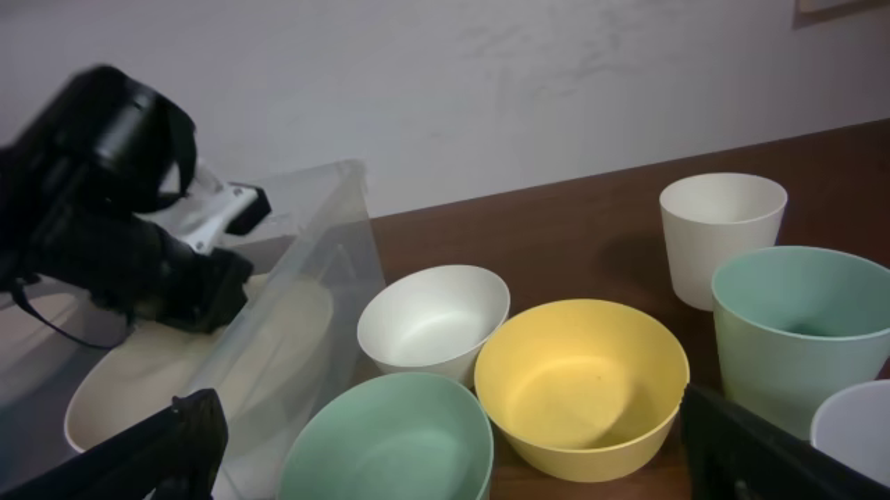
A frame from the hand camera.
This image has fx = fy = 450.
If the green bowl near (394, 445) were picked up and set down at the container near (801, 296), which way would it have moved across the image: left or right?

right

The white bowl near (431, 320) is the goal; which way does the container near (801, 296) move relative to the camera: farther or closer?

farther

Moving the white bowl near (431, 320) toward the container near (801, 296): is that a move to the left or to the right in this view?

right

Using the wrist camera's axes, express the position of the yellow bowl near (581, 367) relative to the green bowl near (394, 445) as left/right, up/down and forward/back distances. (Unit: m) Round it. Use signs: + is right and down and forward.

(0.13, -0.05, 0.02)

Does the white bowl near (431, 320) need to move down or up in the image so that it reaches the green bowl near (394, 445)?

down

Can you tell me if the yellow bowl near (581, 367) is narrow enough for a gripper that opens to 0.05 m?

nope

